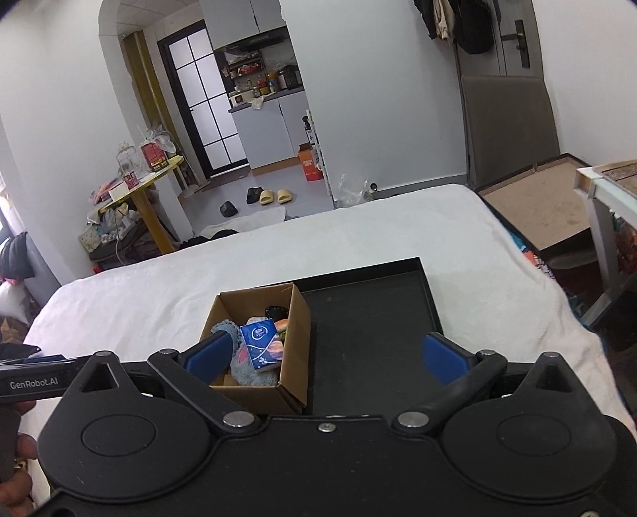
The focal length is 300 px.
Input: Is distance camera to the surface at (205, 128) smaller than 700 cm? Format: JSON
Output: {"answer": true}
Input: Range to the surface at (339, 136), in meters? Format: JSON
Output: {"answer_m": 1.619}
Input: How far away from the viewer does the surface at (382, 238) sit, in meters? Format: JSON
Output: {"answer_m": 0.709}
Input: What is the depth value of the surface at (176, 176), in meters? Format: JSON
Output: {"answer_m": 2.925}
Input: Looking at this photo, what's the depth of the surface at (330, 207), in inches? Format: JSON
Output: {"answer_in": 75.3}
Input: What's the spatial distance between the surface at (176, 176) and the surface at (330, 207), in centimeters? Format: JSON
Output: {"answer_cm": 207.4}
